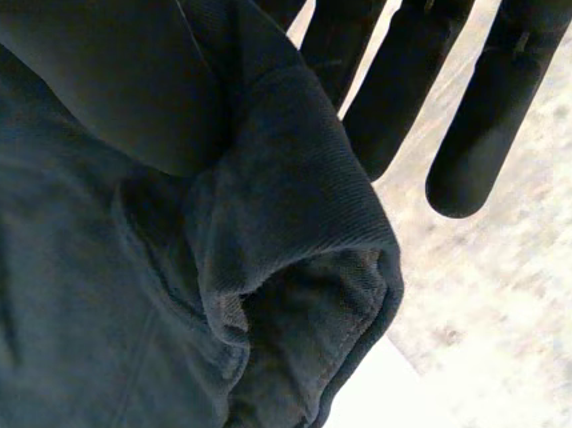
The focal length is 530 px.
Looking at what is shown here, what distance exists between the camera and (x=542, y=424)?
24.21 inches

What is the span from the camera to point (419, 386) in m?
0.69

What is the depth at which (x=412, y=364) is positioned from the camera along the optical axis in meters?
0.70

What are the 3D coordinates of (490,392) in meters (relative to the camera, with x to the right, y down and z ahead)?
(0.250, 0.219, 0.644)

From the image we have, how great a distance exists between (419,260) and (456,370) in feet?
0.47

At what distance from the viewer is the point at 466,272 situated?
0.65m

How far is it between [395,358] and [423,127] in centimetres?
30.7

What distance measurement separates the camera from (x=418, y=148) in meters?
0.67

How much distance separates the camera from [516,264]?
2.021 ft

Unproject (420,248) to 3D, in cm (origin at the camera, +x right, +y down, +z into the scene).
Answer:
(17.4, 4.4, 67.8)

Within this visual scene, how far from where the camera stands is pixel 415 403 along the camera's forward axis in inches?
27.10

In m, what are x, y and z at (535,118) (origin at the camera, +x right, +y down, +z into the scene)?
(0.286, -0.110, 0.593)

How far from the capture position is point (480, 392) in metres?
0.65

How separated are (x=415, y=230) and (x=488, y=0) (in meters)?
0.29

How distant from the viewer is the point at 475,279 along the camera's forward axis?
2.112 feet
